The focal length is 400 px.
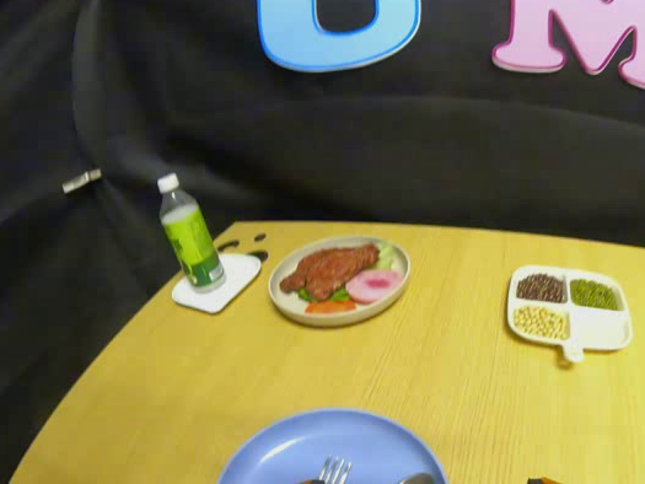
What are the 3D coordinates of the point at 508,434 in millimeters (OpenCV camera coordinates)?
(164, 197, 295)

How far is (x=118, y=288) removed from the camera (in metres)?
1.032

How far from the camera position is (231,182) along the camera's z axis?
0.907m

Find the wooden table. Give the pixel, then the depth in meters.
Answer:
(471, 415), 0.327 meters

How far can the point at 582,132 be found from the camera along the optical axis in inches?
22.35

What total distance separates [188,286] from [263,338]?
238mm

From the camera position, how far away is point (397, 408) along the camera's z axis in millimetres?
359

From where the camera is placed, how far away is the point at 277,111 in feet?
2.516

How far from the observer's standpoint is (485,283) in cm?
52.9

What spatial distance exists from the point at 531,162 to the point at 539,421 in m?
0.521

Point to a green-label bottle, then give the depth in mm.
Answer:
(189,235), 605 mm

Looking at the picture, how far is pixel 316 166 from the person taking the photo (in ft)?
2.624

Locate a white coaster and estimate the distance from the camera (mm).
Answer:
[216, 284], 654 mm

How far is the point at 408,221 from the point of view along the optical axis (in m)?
0.787

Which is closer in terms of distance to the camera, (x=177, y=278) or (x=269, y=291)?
(x=269, y=291)

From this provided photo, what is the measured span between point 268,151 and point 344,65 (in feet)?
0.833

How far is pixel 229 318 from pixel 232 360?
0.103 meters

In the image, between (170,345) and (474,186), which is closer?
(170,345)

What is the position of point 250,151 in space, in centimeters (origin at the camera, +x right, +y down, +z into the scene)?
(-16.0, -22.3, 83.5)

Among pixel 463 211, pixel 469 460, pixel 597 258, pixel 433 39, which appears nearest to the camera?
pixel 469 460
